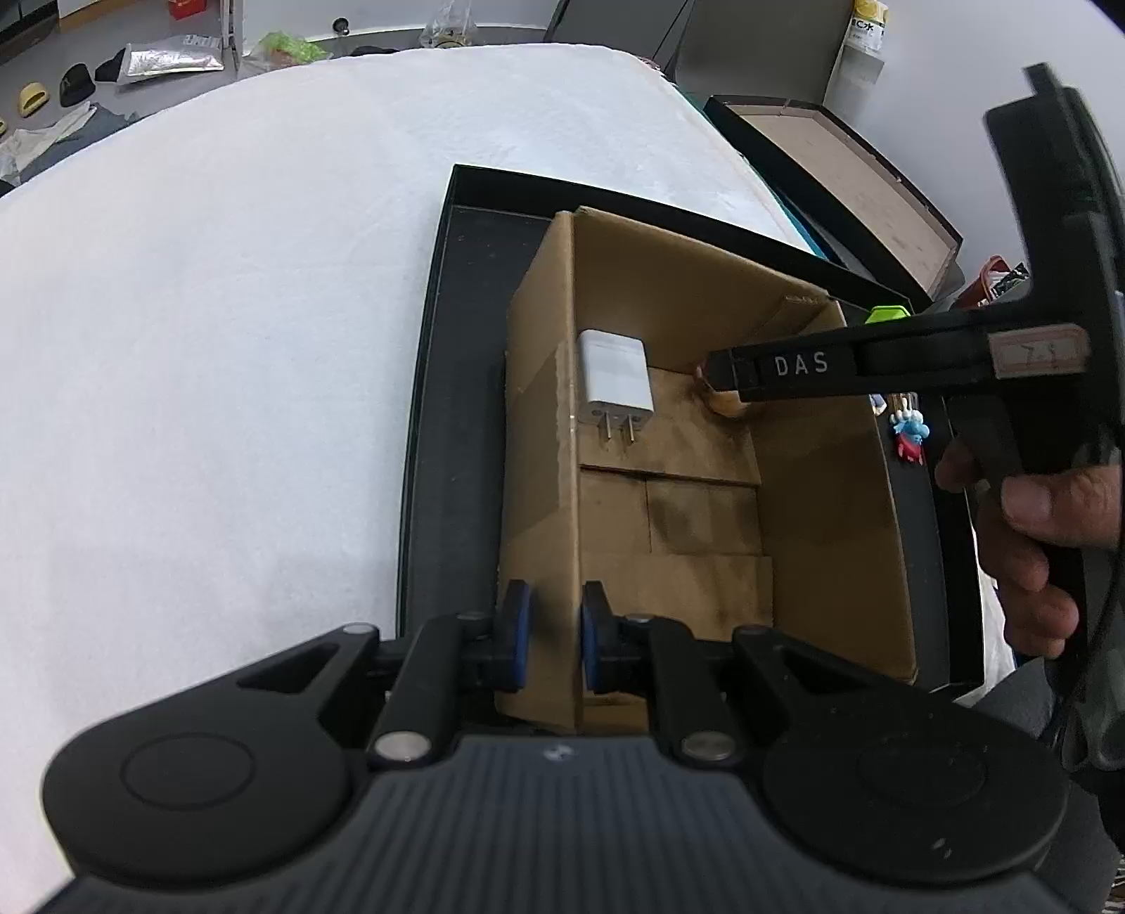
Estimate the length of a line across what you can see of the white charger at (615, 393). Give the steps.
Physical size ~ 5.2 cm
Edges: (614, 334), (616, 430)
Size in the image = sqrt((616 - 614)**2 + (430 - 334)**2) = 96 px
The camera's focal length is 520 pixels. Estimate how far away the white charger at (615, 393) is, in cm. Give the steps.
Depth = focal length * physical size / size in the image = 520 * 5.2 / 96 = 28.2 cm
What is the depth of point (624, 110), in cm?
41.5
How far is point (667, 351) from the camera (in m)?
0.29
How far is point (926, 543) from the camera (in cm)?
34.2
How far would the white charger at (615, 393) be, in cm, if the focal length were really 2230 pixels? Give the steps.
Depth = focal length * physical size / size in the image = 2230 * 5.2 / 96 = 120.8 cm
